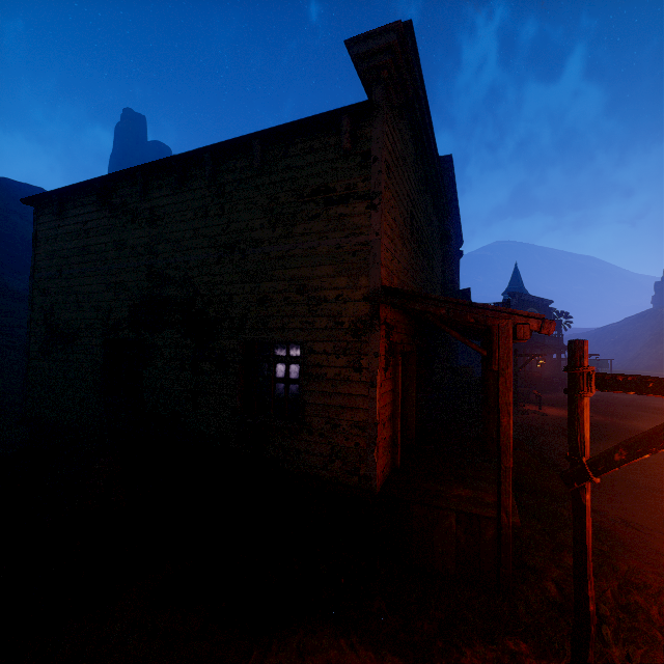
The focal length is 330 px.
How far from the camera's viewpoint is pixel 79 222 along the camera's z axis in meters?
8.55

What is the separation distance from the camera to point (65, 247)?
8.73 metres

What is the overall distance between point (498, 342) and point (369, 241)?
247cm

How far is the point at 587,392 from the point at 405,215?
5.17 m

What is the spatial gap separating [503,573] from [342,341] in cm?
378

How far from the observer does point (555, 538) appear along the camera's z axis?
5.77 meters

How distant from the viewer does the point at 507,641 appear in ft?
12.3

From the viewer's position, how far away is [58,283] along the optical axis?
8.79 metres

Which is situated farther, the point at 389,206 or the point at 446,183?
the point at 446,183

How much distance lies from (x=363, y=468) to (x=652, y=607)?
11.5 ft

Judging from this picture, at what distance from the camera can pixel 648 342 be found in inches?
2712

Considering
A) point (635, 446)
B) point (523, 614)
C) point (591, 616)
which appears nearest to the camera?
point (635, 446)

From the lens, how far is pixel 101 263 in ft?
26.7

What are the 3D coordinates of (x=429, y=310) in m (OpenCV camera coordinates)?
(1.41, -0.31, 4.81)

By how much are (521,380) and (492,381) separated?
72.5ft

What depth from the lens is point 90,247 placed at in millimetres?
8320

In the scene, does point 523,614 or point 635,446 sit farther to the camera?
point 523,614

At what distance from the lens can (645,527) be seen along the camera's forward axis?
6.24 metres

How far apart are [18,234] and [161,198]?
146ft

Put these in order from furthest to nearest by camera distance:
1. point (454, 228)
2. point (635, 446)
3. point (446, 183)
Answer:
1. point (454, 228)
2. point (446, 183)
3. point (635, 446)

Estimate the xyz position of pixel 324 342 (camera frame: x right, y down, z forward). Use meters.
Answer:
(-0.13, 0.18, 5.63)

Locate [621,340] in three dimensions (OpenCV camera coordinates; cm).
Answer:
(6960, 212, 7969)

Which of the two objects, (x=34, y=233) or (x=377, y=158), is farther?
(x=34, y=233)
